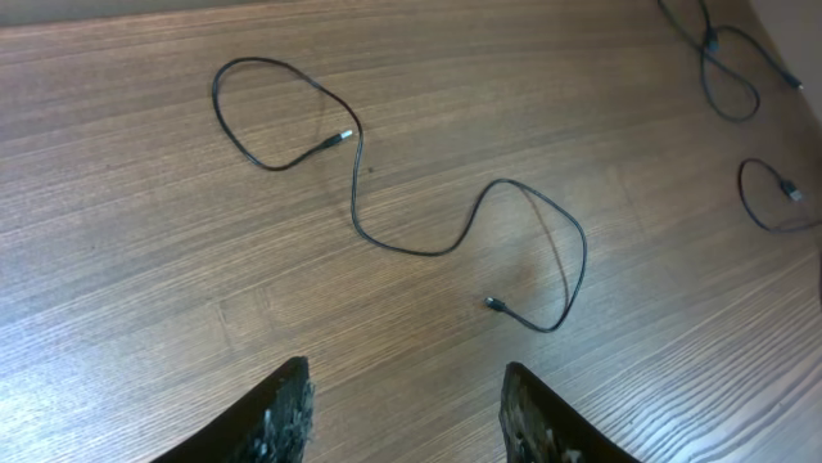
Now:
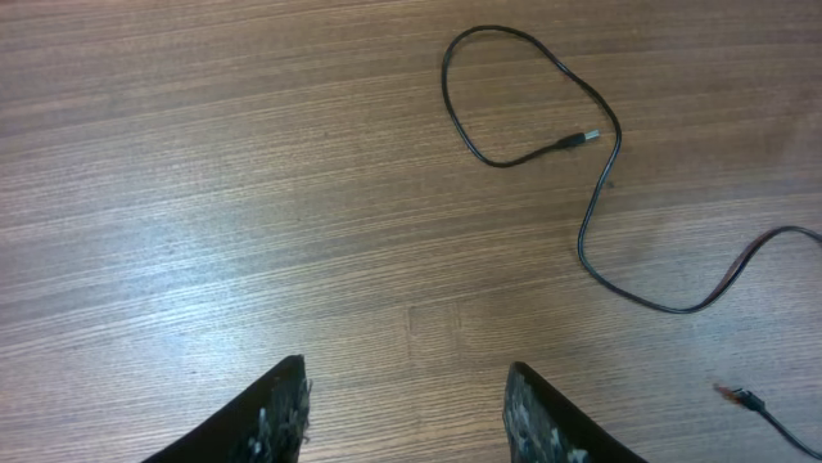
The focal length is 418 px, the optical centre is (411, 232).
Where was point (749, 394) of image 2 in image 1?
[494, 300]
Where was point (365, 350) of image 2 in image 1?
[184, 348]
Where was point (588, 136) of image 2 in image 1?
[344, 136]
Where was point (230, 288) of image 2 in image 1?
[25, 328]
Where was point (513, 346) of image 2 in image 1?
[317, 311]
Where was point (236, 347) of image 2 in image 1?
[43, 383]
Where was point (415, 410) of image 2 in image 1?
[242, 387]
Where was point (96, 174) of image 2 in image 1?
out of view
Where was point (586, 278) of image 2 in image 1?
[366, 244]
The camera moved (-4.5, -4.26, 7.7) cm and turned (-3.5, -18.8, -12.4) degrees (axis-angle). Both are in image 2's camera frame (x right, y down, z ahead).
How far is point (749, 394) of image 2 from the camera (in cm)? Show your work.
In image 1: (494, 300)
Lens distortion: small
Corrected for the turn = (494, 300) rotated by (3.5, 18.8, 12.4) degrees = (633, 315)
Shift in x = 633 − 749 = -116 px
Pixels from centre = 633 − 411 = 222 px
Depth = (focal length × move right − pixels from centre × move ahead) ÷ shift = (418 × (-4.5) − 222 × 7.7) ÷ (-116) = (-1881 − 1709.4) ÷ (-116) = -3590.4 ÷ (-116) = 31.0 cm
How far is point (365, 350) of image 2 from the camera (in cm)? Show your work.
In image 1: (184, 348)
Lens distortion: small
Corrected for the turn = (184, 348) rotated by (3.5, 18.8, 12.4) degrees = (326, 278)
Shift in y = 278 − 350 = -72 px
Pixels from centre = 278 − 232 = 46 px
Depth = (focal length × move down − pixels from centre × move ahead) ÷ shift = (418 × (-4.26) − 46 × 7.7) ÷ (-72) = (-1780.68 − 354.2) ÷ (-72) = -2134.88 ÷ (-72) = 29.7 cm
